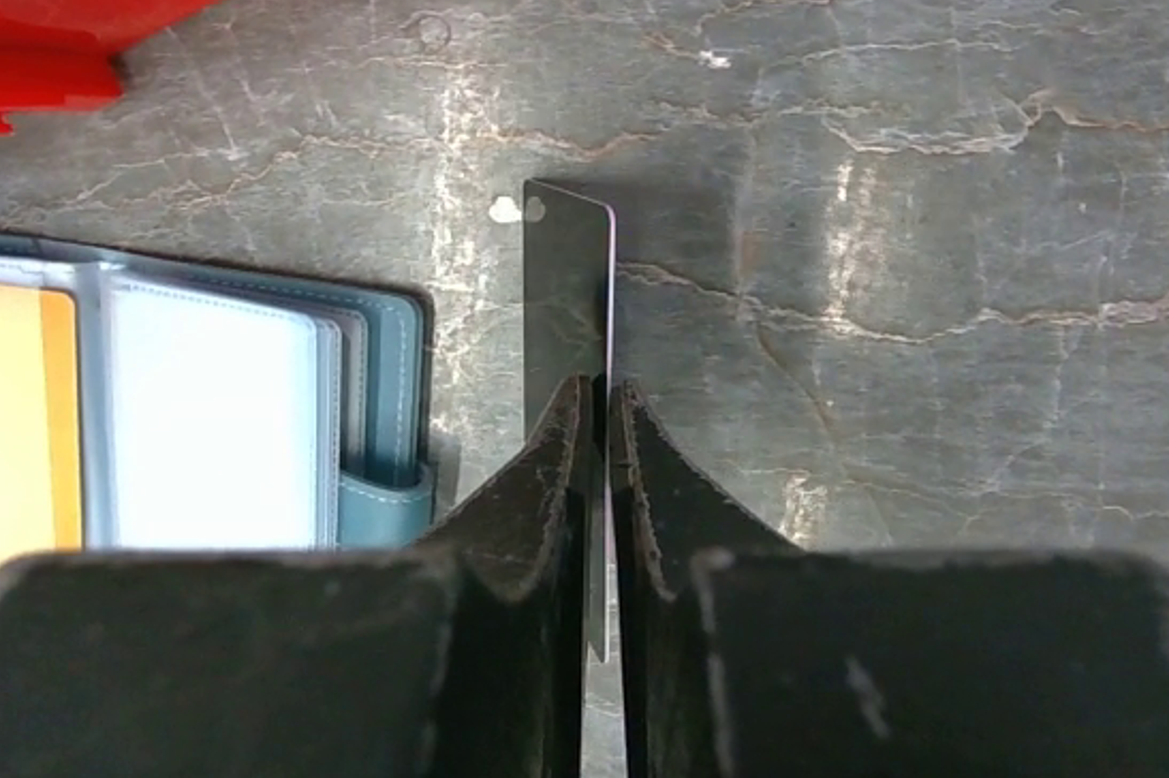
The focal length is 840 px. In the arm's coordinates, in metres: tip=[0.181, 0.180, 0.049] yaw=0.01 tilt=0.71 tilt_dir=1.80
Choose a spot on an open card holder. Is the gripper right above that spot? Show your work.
Open card holder: pixel (210, 407)
Going straight down, the gripper lands at: (633, 346)
Error right in the picture ≈ -0.095 m
Error up in the picture ≈ -0.014 m
Picture right, in the arm's axes = (cos(yaw), sin(yaw)) = (cos(0.01), sin(0.01)) = (1.000, 0.010)
Picture up, in the arm's axes = (-sin(yaw), cos(yaw)) = (-0.010, 1.000)
Move = error right * picture right + error up * picture up = -0.095 * (1.000, 0.010) + (-0.014) * (-0.010, 1.000) = (-0.095, -0.015) m
Goal = tip + move = (0.181, 0.180) + (-0.095, -0.015) = (0.086, 0.165) m
Distance to move = sqrt((-0.095)^2 + (-0.015)^2) = 0.096 m
Lined up (within 0.02 m)? 0.096 >= 0.02, so no
